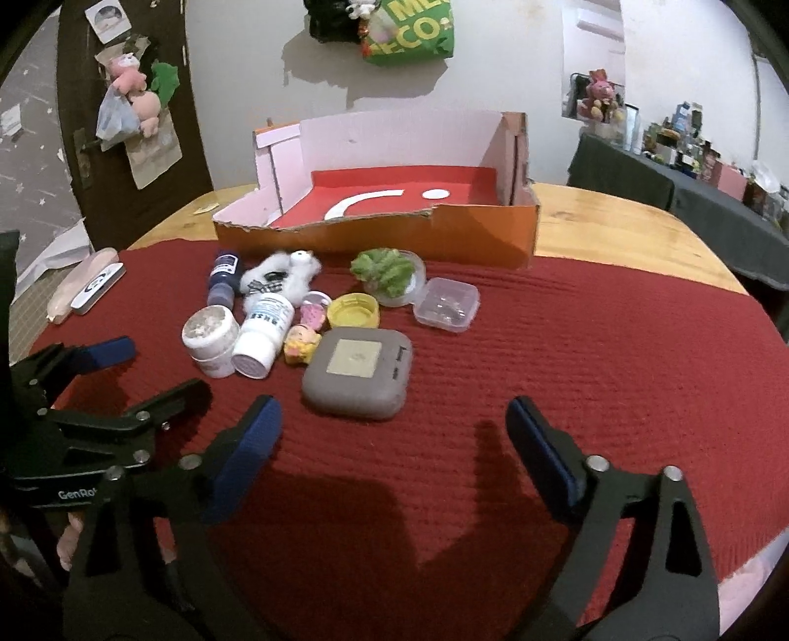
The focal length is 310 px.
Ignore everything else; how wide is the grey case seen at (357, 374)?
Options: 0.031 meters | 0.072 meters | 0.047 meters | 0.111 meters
0.047 meters

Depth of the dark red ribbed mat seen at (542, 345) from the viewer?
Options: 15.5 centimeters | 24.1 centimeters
15.5 centimeters

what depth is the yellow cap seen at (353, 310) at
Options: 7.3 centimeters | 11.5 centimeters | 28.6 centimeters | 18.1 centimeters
18.1 centimeters

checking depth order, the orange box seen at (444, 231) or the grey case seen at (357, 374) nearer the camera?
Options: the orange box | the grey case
the grey case

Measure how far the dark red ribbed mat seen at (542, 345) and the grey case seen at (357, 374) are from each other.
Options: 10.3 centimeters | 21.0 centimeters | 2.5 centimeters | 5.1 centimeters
10.3 centimeters

